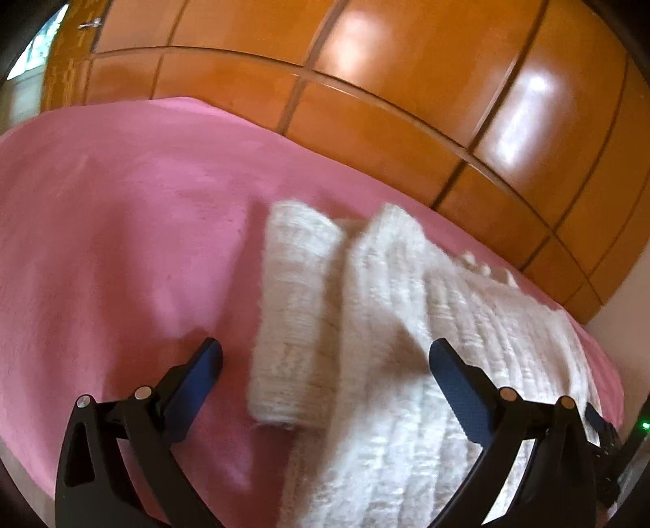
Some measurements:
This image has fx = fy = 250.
Pixel (198,463) or pixel (176,101): which one is nearer the camera?
Answer:
pixel (198,463)
Tell which is farther away: pixel (267,268) or pixel (232,135).
Answer:
pixel (232,135)
Farther one, pixel (502,380) or pixel (485,115)?
Answer:
pixel (485,115)
Using depth, how far is pixel (485,115) from pixel (267,268)? No need to be exact.
Answer:
56 cm
distance from camera to pixel (463,371)? No need to be exact.
Answer:
8 cm
Give me the direct distance from pixel (463,371) to pixel (232,135). No need to be exact.
Answer:
42 cm
